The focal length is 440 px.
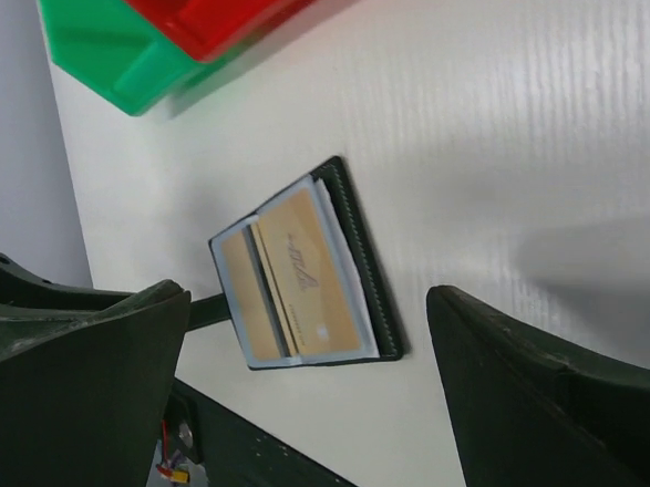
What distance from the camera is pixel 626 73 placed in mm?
126

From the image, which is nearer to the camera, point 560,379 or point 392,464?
point 560,379

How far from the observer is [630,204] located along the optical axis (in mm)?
131

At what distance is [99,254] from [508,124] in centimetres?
58.4

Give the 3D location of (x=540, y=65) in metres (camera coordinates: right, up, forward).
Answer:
(0.071, 0.058, 0.142)

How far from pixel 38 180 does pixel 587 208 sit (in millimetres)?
742

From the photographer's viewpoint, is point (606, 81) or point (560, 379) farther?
point (606, 81)

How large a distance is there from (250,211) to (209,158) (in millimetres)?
61

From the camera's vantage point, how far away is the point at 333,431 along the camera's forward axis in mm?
264

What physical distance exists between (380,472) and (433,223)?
14.7cm

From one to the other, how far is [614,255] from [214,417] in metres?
0.356

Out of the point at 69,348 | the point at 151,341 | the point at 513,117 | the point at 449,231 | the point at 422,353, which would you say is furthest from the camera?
the point at 422,353

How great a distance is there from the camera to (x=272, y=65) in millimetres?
243

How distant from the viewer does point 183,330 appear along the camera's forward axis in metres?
0.144

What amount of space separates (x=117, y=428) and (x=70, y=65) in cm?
29.4

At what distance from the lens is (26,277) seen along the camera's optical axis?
0.281 metres

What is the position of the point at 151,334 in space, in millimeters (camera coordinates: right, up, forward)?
(-47, -24, 115)

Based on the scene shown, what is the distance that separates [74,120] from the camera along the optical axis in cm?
57.0

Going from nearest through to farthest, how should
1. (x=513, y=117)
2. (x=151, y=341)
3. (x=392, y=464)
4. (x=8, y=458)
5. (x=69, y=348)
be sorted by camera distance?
1. (x=8, y=458)
2. (x=69, y=348)
3. (x=151, y=341)
4. (x=513, y=117)
5. (x=392, y=464)

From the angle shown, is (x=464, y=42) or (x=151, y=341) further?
(x=464, y=42)

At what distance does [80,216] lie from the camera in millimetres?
637

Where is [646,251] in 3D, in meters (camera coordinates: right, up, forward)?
(0.096, -0.002, 0.131)

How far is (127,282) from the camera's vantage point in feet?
1.706
